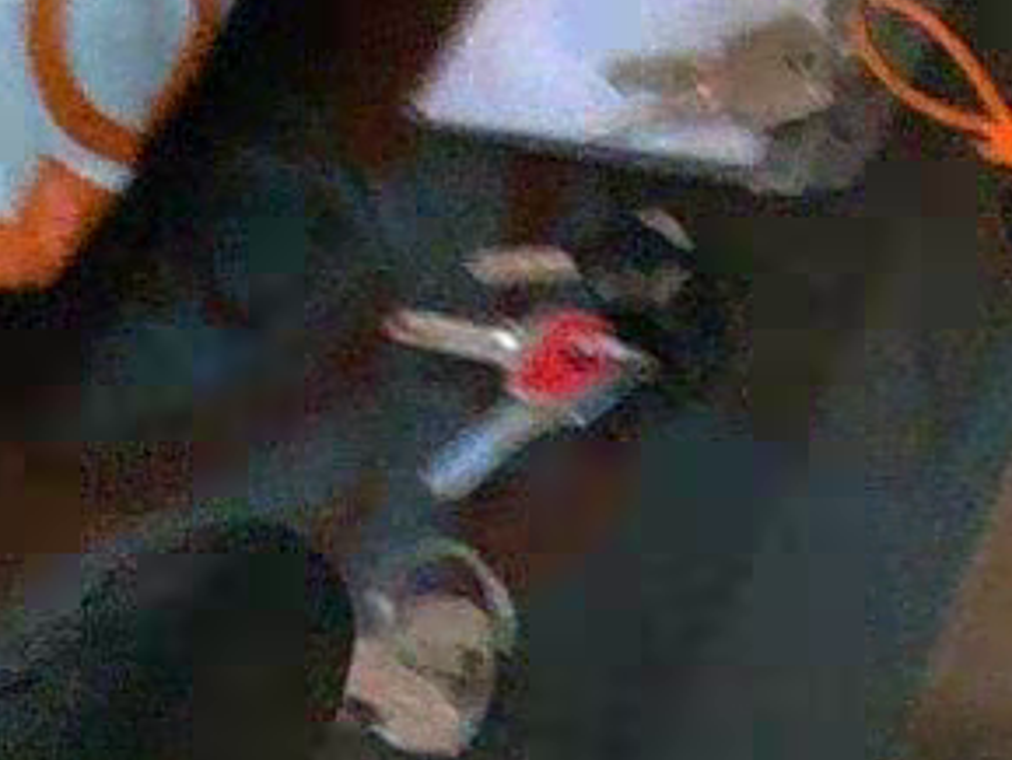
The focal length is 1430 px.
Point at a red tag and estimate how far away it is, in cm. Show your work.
Location: (565, 358)
Endpoints: (512, 394), (611, 328)
Apparent size = sqrt((611 - 512)**2 + (394 - 328)**2) = 119 px
True size ~ 2.3 cm
Depth = focal length * true size / apparent size = 1430 * 2.3 / 119 = 27.6 cm
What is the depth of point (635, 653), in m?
0.26
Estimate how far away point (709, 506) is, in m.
0.27
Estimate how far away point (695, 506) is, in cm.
26.8
